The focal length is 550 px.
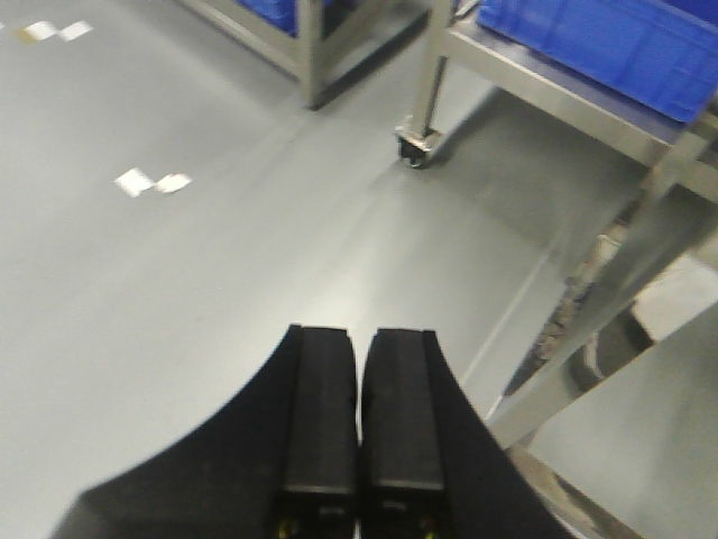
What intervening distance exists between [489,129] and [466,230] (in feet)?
1.074

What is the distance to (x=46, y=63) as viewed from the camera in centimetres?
144.8

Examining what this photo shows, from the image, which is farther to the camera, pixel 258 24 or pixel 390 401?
pixel 258 24

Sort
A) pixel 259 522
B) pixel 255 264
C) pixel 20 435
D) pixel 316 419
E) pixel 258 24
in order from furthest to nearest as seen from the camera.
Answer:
pixel 258 24 > pixel 255 264 > pixel 20 435 > pixel 316 419 > pixel 259 522

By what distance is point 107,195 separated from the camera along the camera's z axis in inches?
48.71

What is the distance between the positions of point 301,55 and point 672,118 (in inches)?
29.84

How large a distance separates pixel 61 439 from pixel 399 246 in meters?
0.740

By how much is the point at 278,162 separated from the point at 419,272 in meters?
0.427

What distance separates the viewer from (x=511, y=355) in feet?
3.660

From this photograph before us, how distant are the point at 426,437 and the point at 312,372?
27mm

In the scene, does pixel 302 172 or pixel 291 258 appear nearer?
pixel 291 258

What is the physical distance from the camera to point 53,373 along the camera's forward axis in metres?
1.018

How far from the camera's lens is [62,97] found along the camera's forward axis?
138.9cm

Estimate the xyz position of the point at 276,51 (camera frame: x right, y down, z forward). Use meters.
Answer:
(-0.166, -0.452, 1.325)

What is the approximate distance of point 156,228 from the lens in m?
1.202

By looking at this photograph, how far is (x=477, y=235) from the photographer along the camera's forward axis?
4.165ft

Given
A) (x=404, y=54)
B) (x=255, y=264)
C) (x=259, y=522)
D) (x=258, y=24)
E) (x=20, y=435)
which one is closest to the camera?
(x=259, y=522)

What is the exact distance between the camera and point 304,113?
4.657 feet

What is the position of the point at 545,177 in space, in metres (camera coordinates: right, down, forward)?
(0.487, -0.158, 1.374)

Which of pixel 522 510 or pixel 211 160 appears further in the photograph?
pixel 211 160

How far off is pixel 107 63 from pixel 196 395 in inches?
36.86

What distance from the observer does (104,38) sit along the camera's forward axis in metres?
1.514

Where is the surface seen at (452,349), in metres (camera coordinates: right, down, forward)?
(0.210, 0.213, 1.109)
